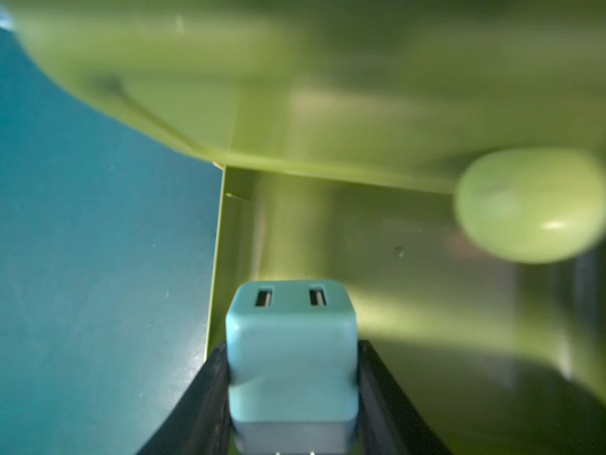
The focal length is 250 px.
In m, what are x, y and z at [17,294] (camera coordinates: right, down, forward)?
(-0.226, 0.049, 0.182)

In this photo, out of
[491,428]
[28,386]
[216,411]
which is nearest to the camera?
[216,411]

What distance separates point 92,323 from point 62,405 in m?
0.059

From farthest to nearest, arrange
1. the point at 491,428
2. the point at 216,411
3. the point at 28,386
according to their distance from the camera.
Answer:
the point at 28,386, the point at 491,428, the point at 216,411

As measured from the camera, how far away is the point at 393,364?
0.523 feet

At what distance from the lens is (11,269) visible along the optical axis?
185mm

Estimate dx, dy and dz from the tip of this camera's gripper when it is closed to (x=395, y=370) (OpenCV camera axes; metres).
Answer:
(0.058, 0.030, 0.064)

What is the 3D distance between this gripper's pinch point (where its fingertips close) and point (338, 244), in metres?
0.084

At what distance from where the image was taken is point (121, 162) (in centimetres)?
18.3

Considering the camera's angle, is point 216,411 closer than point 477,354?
Yes

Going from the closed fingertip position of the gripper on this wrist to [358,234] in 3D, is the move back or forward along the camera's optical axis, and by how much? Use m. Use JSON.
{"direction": "forward", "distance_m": 0.070}

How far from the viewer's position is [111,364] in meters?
0.173

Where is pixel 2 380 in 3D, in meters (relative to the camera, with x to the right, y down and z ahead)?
(-0.231, 0.110, 0.178)

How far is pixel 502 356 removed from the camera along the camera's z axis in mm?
156

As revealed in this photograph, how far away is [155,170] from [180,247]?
0.189 feet

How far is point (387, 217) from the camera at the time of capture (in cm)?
16.5

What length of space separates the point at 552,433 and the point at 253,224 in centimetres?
20.0

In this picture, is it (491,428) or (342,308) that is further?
(491,428)

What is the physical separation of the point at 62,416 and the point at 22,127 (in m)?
0.217

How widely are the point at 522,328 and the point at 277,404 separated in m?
0.154

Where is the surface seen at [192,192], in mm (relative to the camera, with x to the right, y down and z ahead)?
(-81, -24, 179)

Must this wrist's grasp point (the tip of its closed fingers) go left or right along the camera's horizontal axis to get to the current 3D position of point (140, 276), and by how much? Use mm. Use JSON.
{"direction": "left", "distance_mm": 115}

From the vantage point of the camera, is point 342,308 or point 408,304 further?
point 408,304

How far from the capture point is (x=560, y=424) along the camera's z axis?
15.3 centimetres

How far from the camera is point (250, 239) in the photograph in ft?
0.551

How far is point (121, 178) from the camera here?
0.183m

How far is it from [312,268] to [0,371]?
0.827ft
